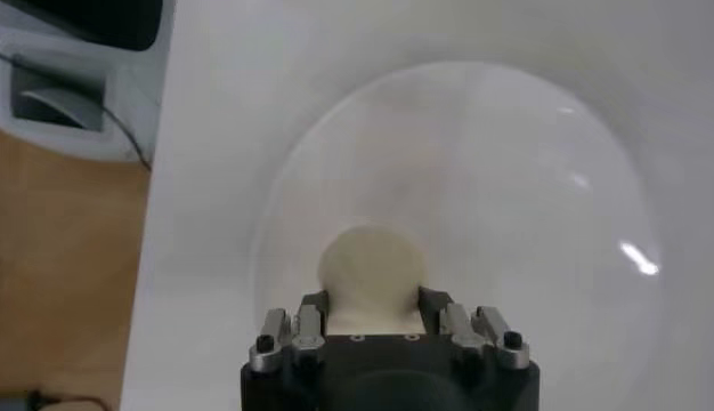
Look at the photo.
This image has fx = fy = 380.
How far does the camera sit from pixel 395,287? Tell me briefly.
Pixel 395,287 sits about 225 millimetres away.
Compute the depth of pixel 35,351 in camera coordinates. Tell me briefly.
Its depth is about 969 millimetres.
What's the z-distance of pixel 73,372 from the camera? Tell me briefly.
978 millimetres from the camera.
